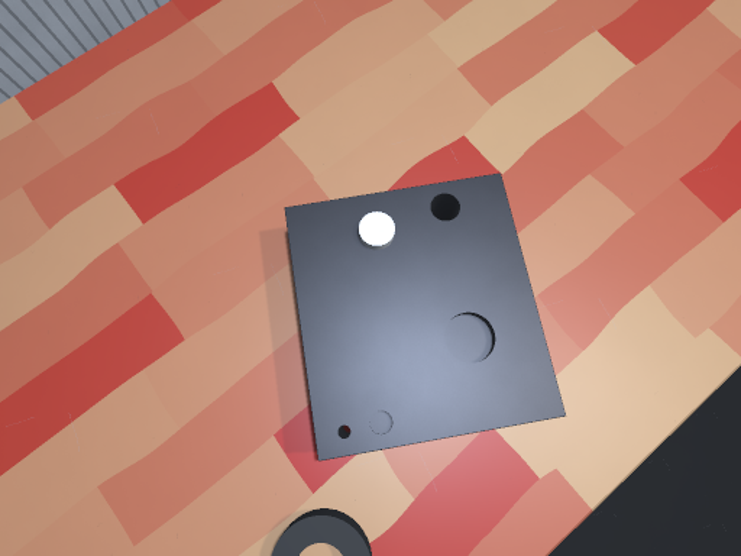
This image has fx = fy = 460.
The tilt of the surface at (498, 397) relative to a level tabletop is 0 deg.
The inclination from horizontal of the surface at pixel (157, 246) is 0 deg.
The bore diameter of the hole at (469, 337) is 30 mm.
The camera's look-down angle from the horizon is 75 deg.
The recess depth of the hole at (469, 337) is 8 mm.
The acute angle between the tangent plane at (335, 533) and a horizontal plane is 0 deg.
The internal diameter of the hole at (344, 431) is 7 mm.
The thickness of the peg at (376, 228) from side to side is 22 mm.
